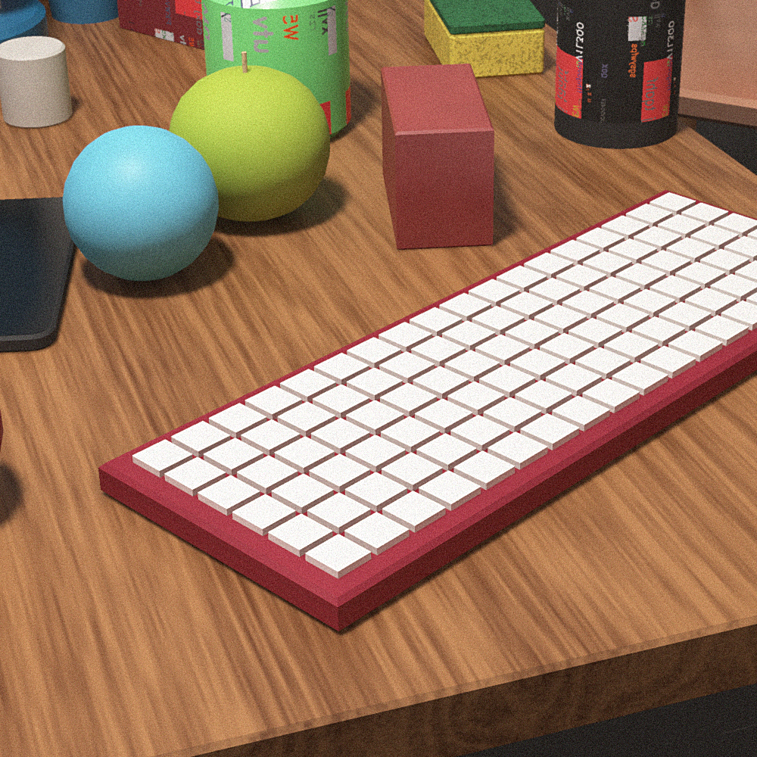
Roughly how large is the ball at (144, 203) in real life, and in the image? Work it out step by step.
Actual size ≈ 7.1 cm
Endpoints: (63, 203), (218, 203)
Apparent size = 218 - 63 = 155 px
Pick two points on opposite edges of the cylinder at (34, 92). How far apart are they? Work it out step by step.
Actual size ≈ 5.5 cm
Endpoints: (28, 36), (39, 128)
Apparent size = sqrt((39 - 28)^2 + (128 - 36)^2) = 93 px
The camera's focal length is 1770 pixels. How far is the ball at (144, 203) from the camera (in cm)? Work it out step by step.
Depth = focal length * actual size / apparent size = 1770 * 7.1 / 155 = 81.1 cm
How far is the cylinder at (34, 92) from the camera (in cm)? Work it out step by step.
Depth = focal length * actual size / apparent size = 1770 * 5.5 / 93 = 104.7 cm
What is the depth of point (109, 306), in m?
0.817
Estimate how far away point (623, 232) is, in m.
0.837
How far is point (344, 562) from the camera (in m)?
0.604
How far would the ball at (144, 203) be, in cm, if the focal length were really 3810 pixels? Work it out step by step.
Depth = focal length * actual size / apparent size = 3810 * 7.1 / 155 = 174.5 cm
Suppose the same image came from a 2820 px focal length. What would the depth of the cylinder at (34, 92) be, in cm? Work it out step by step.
Depth = focal length * actual size / apparent size = 2820 * 5.5 / 93 = 166.8 cm
